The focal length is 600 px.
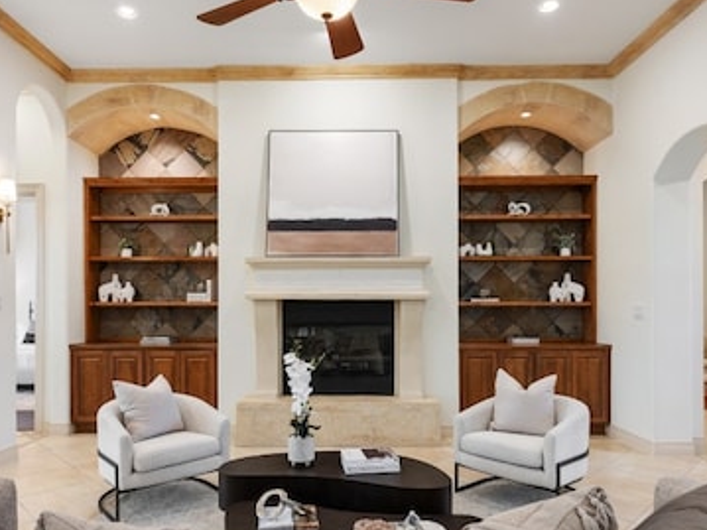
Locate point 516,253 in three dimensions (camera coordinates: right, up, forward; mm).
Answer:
(1744, 110, 6458)

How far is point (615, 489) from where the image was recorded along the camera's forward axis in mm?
4118

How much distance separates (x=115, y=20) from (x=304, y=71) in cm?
172

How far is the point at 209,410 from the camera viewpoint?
13.4ft

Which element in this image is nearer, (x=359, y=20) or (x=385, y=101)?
(x=359, y=20)

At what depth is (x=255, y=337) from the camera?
18.5ft

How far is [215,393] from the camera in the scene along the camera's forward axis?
577 centimetres

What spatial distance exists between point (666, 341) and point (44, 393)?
5.79 meters

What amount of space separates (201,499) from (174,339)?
2.78 m

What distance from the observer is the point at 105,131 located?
6.19 meters

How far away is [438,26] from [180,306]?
12.0 ft

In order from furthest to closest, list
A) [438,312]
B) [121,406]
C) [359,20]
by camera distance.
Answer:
[438,312] > [359,20] > [121,406]

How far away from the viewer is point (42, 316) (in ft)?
19.1

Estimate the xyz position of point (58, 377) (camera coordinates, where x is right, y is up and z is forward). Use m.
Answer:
(-2.92, -1.12, 5.75)

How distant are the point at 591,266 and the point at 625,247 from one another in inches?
26.1

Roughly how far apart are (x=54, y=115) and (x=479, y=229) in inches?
173

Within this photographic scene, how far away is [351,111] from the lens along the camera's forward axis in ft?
19.1

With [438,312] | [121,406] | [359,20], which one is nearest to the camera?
[121,406]

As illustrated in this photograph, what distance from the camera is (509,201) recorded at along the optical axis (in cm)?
653

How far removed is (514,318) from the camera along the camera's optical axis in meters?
6.44

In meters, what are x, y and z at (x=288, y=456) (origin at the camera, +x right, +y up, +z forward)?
(-0.40, -1.17, 3.55)

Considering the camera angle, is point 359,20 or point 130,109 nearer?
point 359,20
